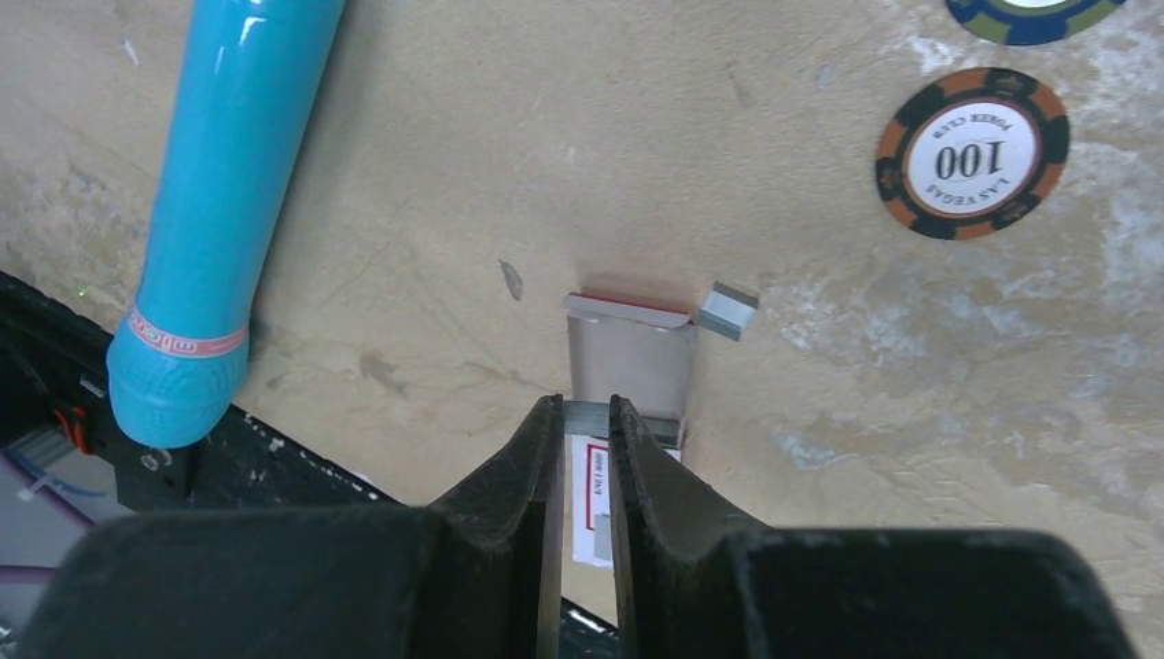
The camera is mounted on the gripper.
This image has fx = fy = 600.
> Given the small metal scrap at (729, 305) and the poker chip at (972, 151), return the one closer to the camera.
poker chip
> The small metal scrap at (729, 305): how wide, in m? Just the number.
0.015
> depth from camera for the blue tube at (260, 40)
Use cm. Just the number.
14.8
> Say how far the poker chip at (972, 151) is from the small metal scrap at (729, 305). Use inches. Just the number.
2.8
